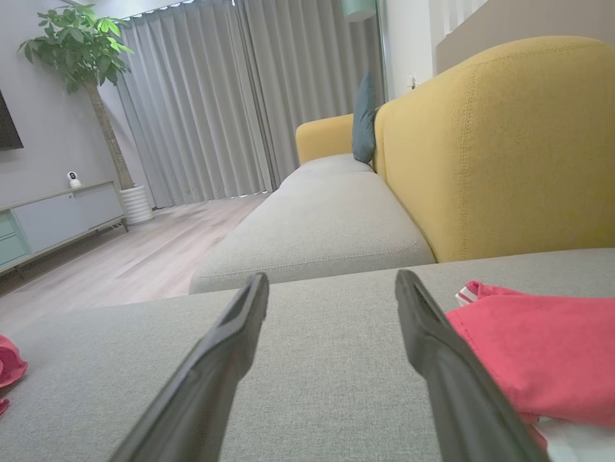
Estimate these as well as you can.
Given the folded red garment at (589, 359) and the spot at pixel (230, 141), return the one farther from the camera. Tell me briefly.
The spot at pixel (230, 141) is deeper.
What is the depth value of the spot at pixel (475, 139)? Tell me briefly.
I'd say 51.1 centimetres.
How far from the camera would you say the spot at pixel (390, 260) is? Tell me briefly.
63.9 centimetres, roughly.
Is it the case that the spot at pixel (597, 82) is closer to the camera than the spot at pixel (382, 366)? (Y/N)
N.
